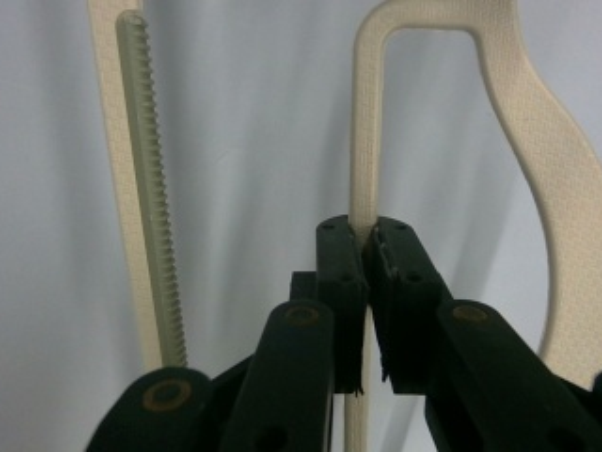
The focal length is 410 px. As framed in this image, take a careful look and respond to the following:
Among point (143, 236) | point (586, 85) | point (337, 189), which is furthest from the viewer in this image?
point (586, 85)

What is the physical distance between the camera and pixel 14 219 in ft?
0.409

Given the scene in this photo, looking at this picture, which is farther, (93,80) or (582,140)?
(93,80)

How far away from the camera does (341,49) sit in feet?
0.478

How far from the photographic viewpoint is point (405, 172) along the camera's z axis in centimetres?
16.2

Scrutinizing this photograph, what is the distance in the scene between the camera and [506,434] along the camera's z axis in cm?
4.5

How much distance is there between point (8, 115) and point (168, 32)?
0.168 ft

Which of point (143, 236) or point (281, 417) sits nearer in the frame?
point (281, 417)

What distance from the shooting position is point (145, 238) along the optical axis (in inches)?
4.10

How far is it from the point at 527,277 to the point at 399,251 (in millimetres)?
146

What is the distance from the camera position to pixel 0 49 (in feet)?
0.383

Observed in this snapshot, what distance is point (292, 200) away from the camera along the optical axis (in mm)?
149

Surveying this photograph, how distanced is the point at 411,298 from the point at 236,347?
96 mm

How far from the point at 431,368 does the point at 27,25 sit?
0.447ft

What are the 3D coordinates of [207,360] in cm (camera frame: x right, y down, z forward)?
(-3.3, 4.8, 14.8)

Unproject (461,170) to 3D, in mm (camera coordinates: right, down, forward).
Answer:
(68, -24, 170)

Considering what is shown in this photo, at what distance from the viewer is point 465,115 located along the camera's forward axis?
0.545 feet
